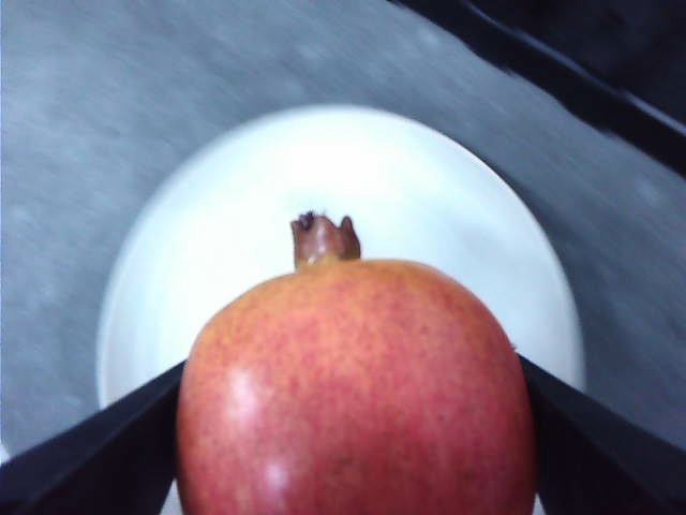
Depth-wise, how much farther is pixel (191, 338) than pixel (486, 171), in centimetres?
3.2 cm
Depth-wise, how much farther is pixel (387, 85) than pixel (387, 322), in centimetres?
16.5 cm
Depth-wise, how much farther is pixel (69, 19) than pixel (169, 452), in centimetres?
21.0 cm
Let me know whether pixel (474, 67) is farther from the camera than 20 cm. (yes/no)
yes
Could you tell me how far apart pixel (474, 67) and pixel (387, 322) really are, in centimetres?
19.6 cm
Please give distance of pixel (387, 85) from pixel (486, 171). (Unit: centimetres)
8.0 cm
